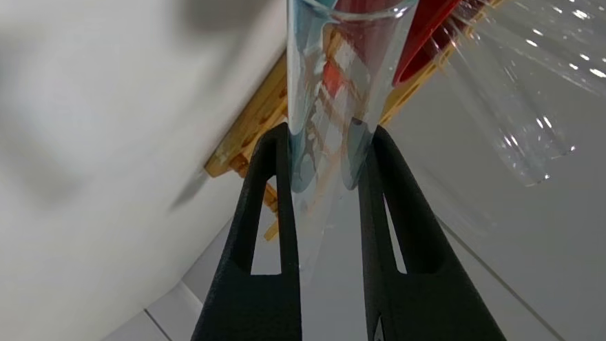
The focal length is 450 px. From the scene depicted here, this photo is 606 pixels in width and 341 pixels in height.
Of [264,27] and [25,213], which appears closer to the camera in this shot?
[25,213]

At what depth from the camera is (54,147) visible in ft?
0.646

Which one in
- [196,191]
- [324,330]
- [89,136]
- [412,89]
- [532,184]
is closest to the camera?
[89,136]

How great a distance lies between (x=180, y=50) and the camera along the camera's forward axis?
0.217 metres

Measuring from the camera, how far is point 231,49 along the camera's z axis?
0.851ft

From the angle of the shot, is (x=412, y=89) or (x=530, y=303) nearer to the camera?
(x=412, y=89)

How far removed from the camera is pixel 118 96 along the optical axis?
206 millimetres

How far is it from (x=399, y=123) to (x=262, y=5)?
311 mm

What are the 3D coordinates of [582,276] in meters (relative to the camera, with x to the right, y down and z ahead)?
(0.294, 0.111, 0.485)

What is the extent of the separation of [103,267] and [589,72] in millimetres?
485

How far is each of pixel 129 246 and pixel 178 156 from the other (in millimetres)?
127

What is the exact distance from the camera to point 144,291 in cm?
60.6

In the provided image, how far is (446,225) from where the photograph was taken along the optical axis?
533 millimetres

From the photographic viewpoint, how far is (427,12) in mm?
158

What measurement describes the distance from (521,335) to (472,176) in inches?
7.66

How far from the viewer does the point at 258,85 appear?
0.341 m

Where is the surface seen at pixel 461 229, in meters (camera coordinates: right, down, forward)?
(0.182, 0.067, 0.526)

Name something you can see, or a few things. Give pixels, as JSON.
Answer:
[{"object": "blue tube", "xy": [348, 39]}]
